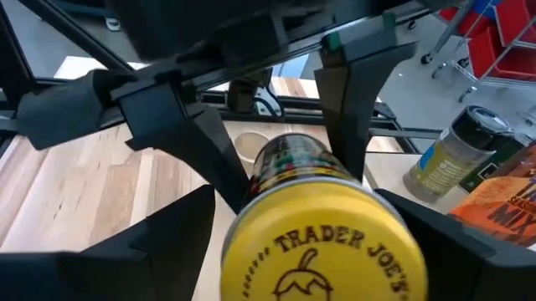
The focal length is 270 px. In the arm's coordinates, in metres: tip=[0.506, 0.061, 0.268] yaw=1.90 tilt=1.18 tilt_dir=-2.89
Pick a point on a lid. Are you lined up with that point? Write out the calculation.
Lid: pixel (481, 128)
Going straight down, the gripper lands at: (295, 199)
Error right in the picture ≈ 0.185 m
Error up in the picture ≈ 0.122 m
Picture right, in the arm's axes = (cos(yaw), sin(yaw)) = (cos(1.90), sin(1.90)) = (-0.323, 0.946)
Picture up, in the arm's axes = (-sin(yaw), cos(yaw)) = (-0.946, -0.323)
Move = error right × picture right + error up × picture up = 0.185 × (-0.323, 0.946) + 0.122 × (-0.946, -0.323) = (-0.175, 0.136) m
Target = tip + move = (0.506, 0.061) + (-0.175, 0.136) = (0.331, 0.197) m
Length of the move = √((-0.175)² + 0.136²) = 0.222 m
Lined up (within 0.02 m)? 0.222 ≥ 0.02, so no
